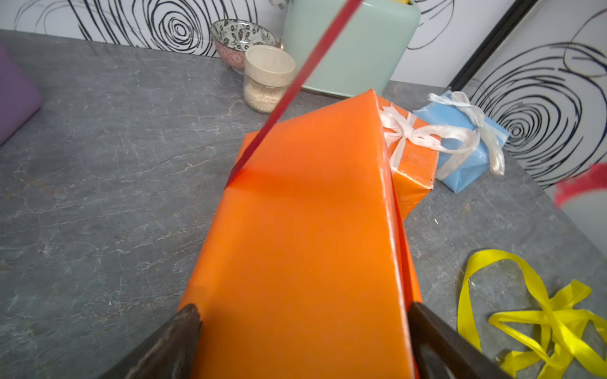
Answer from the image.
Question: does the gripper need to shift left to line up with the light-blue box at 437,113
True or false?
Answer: false

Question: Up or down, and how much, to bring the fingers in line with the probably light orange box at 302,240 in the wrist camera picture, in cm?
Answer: up by 2.2 cm

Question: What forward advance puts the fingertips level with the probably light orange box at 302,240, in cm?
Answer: 1.9 cm

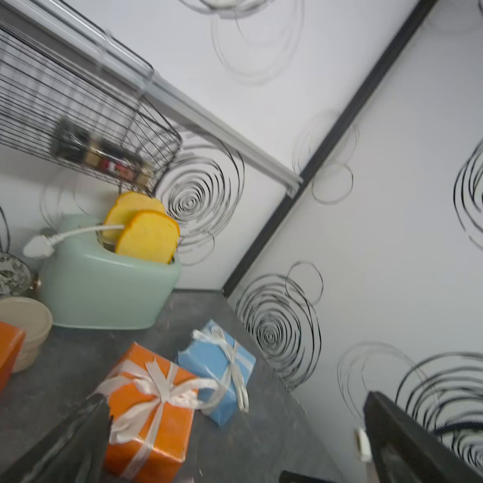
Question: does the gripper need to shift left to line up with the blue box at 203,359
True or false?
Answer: true

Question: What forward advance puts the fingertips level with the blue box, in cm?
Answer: 29.9 cm

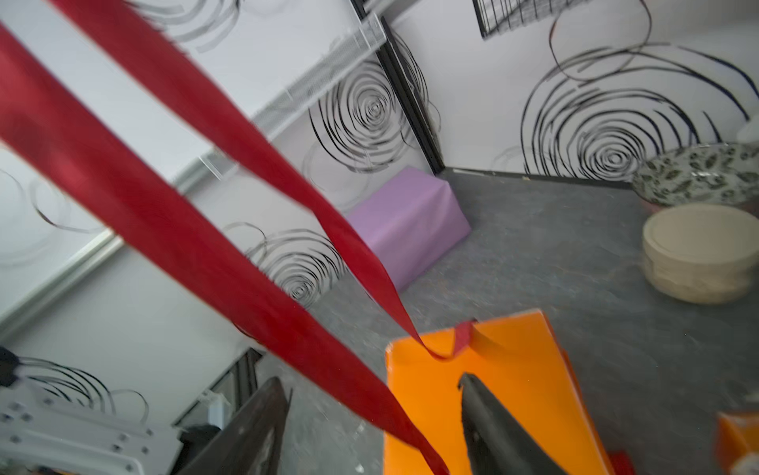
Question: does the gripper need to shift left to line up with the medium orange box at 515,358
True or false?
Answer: false

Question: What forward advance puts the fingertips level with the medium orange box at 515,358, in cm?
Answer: 11.6 cm

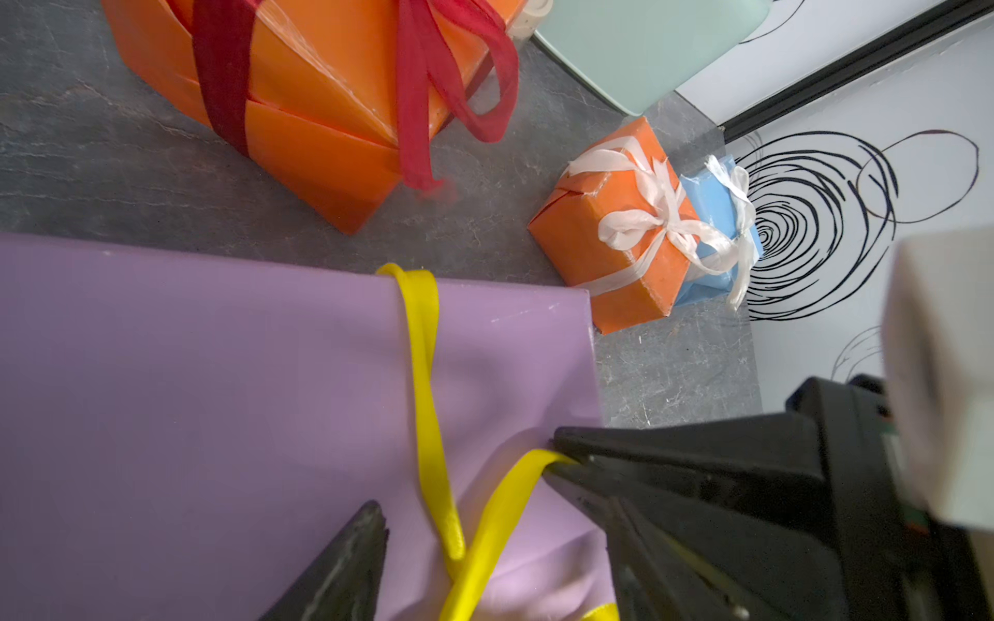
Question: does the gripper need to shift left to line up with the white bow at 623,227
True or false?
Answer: false

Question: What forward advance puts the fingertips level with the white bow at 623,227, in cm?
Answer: 21.5 cm

